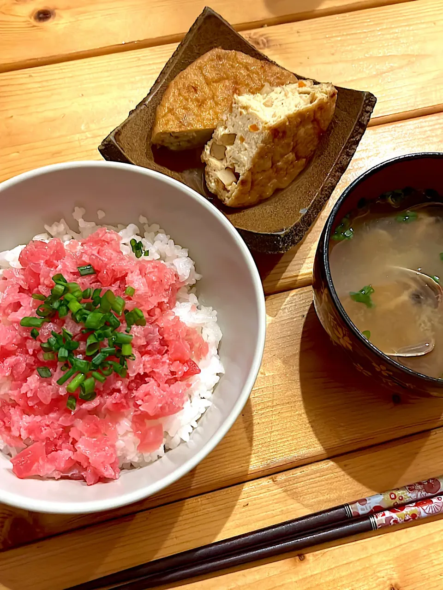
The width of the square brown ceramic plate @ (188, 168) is eleven centimetres.
